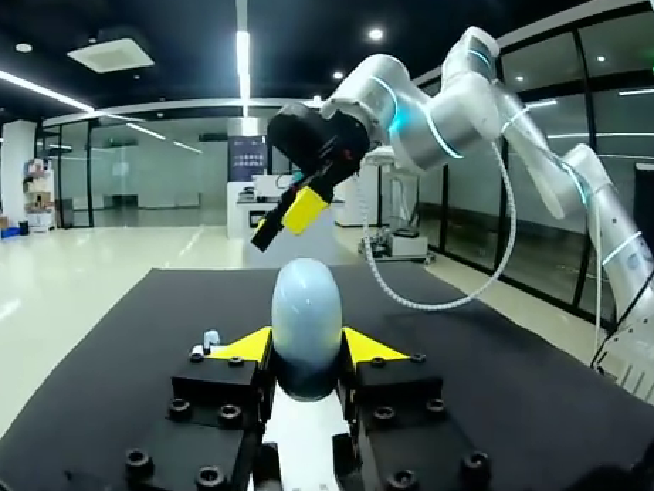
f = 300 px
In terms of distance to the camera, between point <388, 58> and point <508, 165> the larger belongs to point <508, 165>.
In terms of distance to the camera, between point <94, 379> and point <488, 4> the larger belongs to point <488, 4>.
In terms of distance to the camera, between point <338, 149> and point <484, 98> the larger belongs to point <484, 98>.
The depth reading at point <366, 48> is 323.5 cm.
